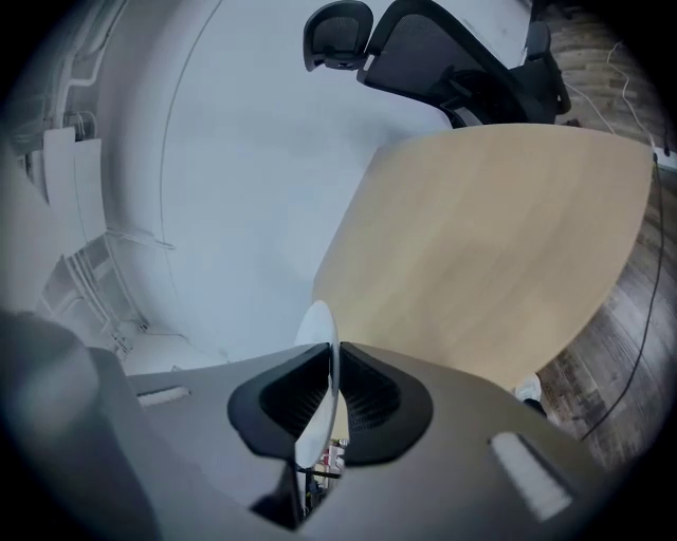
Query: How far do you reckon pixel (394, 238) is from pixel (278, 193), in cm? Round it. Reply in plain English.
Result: It comes to 79cm.
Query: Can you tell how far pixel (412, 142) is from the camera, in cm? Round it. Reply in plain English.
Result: Estimated at 42cm.
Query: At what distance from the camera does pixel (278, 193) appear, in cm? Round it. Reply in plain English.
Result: The camera is 88cm from pixel (278, 193).
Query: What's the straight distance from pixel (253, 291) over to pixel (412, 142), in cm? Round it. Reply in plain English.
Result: Around 146cm.
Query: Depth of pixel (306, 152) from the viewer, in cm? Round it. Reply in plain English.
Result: Depth: 75cm.
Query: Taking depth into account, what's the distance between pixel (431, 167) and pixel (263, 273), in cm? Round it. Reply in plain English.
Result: They're about 123cm apart.
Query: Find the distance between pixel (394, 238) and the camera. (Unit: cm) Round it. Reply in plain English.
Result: Close to 38cm.
